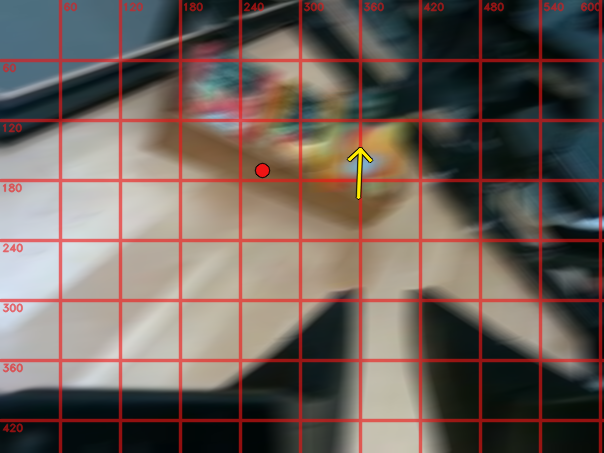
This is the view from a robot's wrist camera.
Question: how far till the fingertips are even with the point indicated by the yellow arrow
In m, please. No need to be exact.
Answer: about 0.21 metres

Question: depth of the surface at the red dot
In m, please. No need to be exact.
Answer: about 0.38 metres

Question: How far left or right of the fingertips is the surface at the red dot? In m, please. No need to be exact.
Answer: left by 0.08 metres

